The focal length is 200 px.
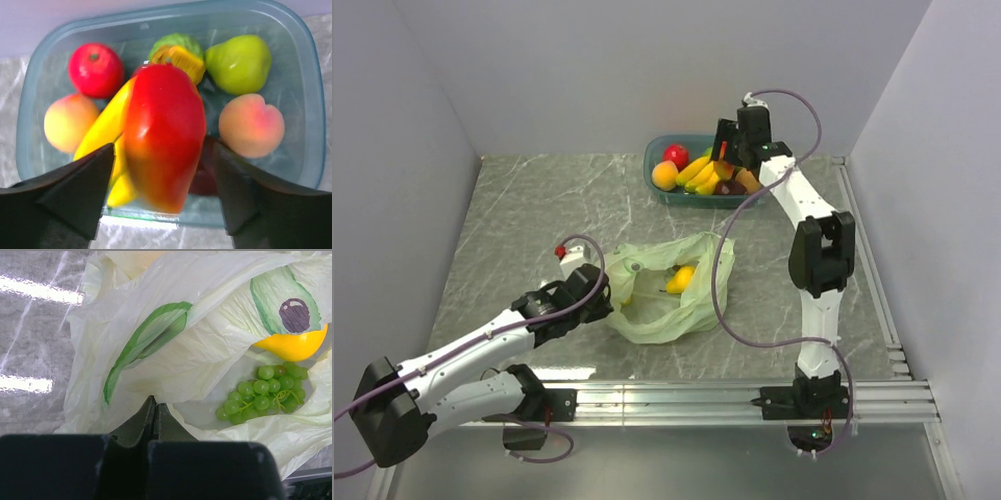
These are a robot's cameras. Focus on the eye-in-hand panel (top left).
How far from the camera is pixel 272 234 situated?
2.58 inches

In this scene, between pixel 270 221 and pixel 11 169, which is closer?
pixel 270 221

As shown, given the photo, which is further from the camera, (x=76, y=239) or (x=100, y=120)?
(x=100, y=120)

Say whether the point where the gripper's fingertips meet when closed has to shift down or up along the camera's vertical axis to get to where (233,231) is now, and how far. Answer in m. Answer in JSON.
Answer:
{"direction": "down", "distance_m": 0.036}

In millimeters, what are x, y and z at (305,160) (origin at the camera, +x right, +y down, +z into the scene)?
(132, 36, 198)

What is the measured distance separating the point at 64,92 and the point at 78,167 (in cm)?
30.9

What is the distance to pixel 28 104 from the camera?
0.277 meters

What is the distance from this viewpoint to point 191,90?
160 millimetres

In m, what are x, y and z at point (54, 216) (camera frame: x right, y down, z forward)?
(-0.042, 0.034, 0.074)

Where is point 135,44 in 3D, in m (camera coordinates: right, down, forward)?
(-0.056, -0.128, 0.327)

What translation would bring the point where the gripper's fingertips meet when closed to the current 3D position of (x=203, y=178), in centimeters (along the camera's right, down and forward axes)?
(4.1, 4.1, 7.3)

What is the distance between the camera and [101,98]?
29.4 cm

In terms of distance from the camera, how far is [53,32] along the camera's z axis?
0.276 m

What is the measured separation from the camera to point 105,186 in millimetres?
128

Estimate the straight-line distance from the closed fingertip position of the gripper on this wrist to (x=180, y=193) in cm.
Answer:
3.8

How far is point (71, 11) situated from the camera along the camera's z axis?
0.866 feet

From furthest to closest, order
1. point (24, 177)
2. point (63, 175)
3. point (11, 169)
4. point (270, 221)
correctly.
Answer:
point (11, 169)
point (24, 177)
point (63, 175)
point (270, 221)

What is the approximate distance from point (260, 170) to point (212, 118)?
0.206m

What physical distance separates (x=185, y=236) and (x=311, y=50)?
11.19 inches

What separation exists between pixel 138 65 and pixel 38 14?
14.9 centimetres

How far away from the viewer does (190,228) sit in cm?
29.8

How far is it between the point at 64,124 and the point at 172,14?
194mm

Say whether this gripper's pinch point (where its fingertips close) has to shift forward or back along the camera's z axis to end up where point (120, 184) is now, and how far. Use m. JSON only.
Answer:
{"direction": "forward", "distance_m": 0.068}

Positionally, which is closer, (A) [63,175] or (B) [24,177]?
(A) [63,175]

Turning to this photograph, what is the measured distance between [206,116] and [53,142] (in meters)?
0.215

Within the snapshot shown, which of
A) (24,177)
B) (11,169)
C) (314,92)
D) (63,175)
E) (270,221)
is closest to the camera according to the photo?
(270,221)

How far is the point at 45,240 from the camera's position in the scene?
7.2 cm
